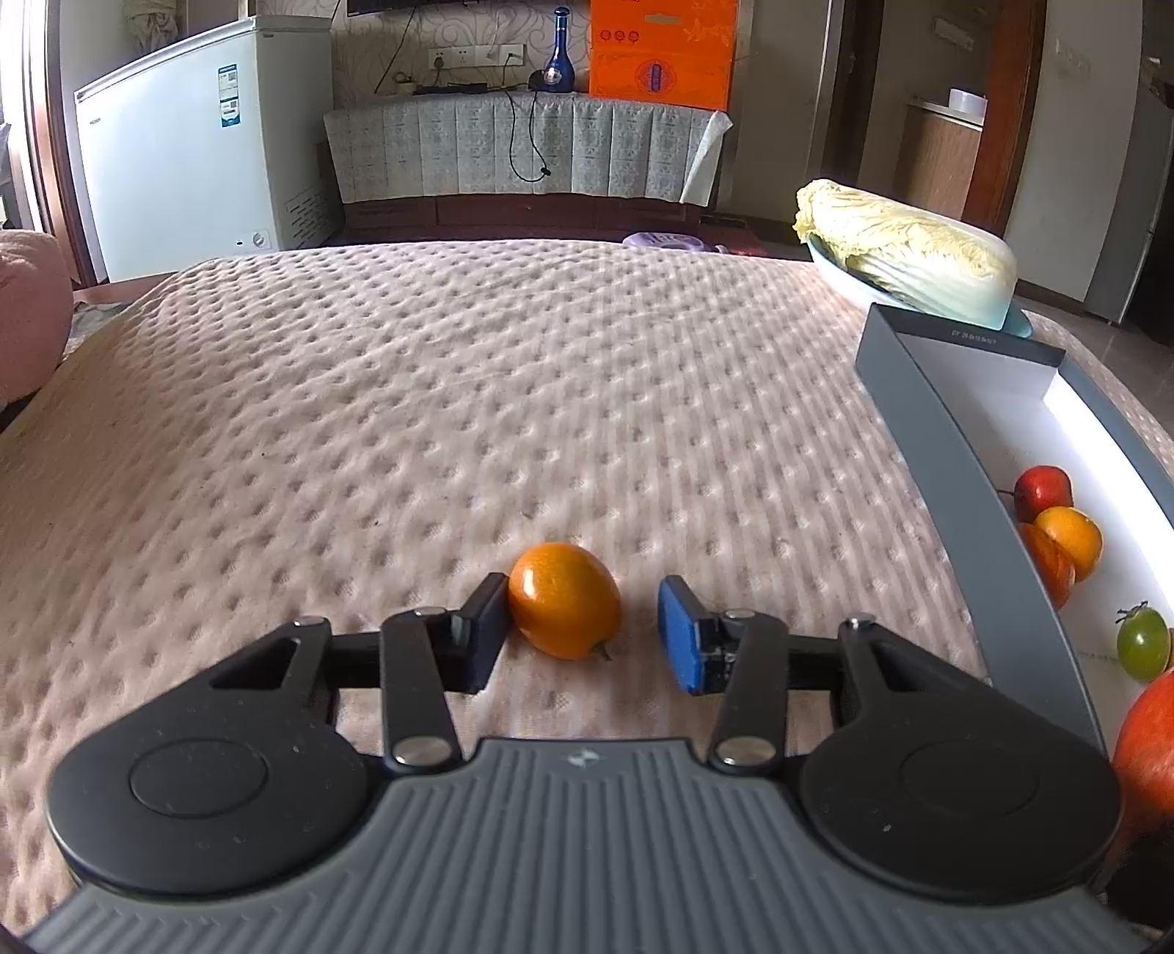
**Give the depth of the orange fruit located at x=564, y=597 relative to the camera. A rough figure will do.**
0.14 meters

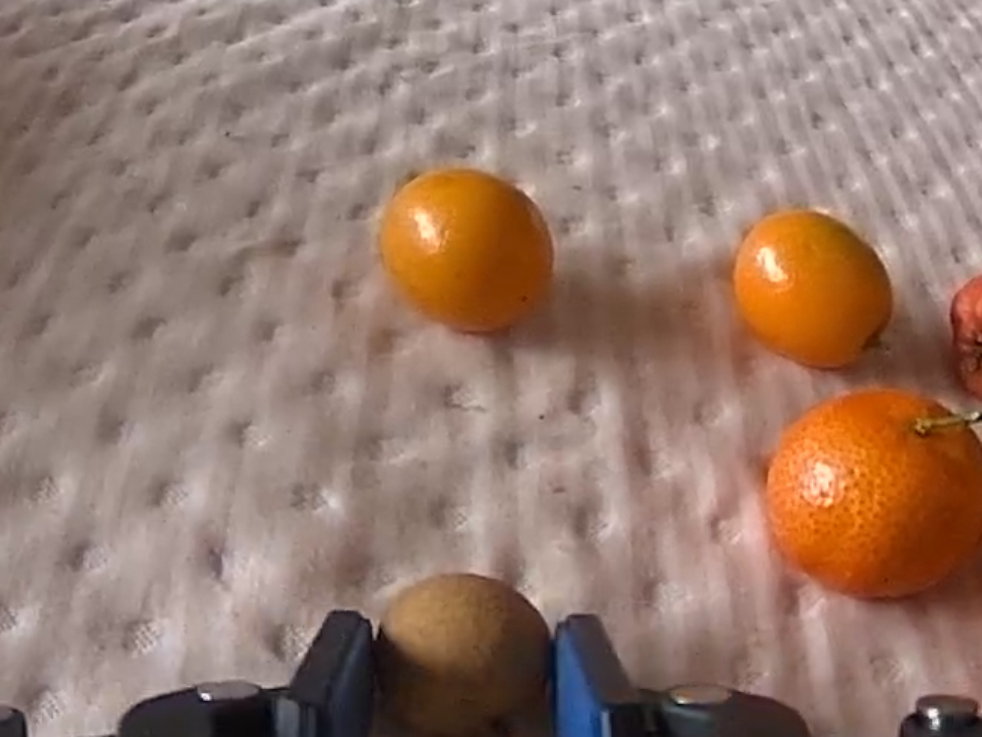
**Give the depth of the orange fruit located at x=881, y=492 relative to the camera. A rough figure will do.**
0.17 meters

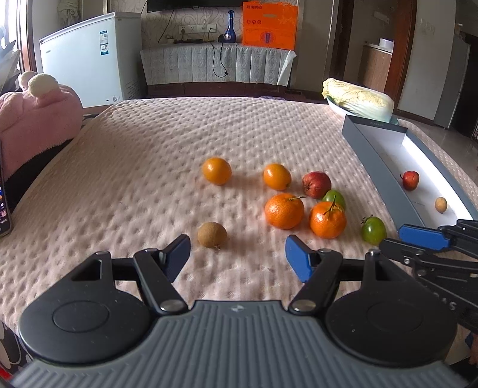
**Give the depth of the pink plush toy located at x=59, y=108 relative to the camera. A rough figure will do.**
0.28 meters

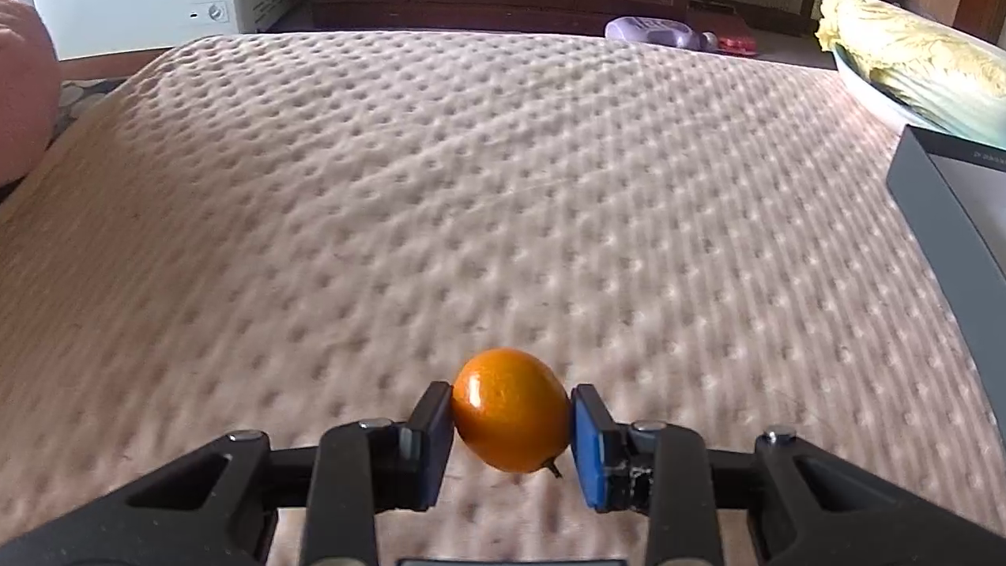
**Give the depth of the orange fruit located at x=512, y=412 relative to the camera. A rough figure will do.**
0.13 meters

